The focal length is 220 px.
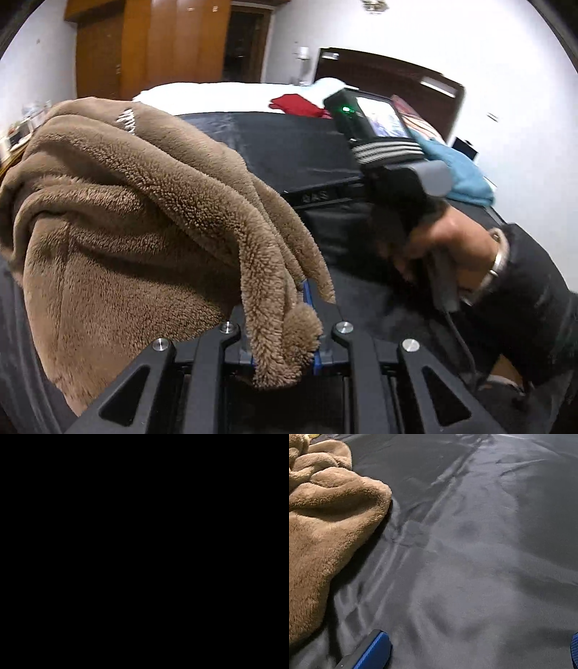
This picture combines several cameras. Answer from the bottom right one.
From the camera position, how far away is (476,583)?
13.3 centimetres

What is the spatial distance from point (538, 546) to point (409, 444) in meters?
0.232

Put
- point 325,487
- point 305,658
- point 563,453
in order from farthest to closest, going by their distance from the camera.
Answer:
point 563,453
point 325,487
point 305,658

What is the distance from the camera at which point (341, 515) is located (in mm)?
165

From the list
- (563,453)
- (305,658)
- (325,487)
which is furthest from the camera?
(563,453)

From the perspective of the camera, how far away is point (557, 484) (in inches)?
7.25

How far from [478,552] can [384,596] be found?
0.070m

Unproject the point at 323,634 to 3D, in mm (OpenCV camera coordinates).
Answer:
(-78, 53, 130)

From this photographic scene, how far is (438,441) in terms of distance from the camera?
0.906 feet

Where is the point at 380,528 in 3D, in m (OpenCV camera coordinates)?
(-0.046, -0.020, 0.183)

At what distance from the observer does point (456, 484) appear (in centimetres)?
20.3

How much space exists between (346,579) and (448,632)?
0.283ft

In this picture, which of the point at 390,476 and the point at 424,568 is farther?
the point at 390,476

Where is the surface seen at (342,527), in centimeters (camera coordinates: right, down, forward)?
(-6.8, -1.8, 15.2)

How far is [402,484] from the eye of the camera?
21.9 cm

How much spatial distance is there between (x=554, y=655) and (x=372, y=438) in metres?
0.383

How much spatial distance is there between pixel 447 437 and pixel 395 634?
0.874ft

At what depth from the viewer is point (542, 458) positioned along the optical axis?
8.61 inches

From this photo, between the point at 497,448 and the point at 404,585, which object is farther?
the point at 497,448

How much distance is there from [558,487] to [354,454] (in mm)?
283

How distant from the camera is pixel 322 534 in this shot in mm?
143

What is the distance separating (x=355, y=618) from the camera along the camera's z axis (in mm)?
134

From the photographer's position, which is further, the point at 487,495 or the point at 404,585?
the point at 487,495
